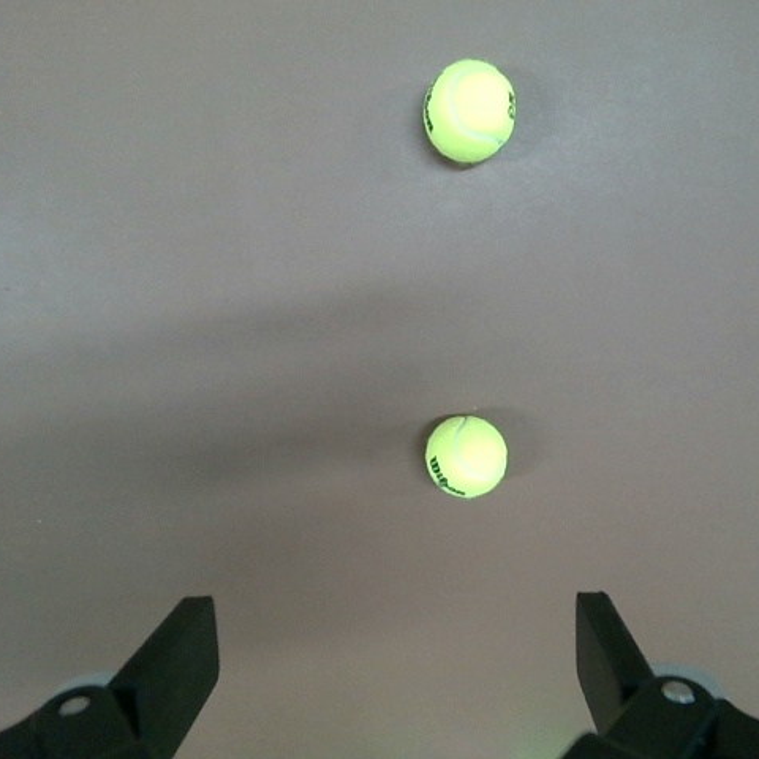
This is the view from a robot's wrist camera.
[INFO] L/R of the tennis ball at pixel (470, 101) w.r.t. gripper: right
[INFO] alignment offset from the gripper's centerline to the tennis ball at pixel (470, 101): right by 36 mm, up by 220 mm
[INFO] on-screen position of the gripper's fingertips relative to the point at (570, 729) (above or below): above
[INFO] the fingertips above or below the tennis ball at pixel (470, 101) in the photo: below
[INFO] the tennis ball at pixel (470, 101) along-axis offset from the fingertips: 280 mm
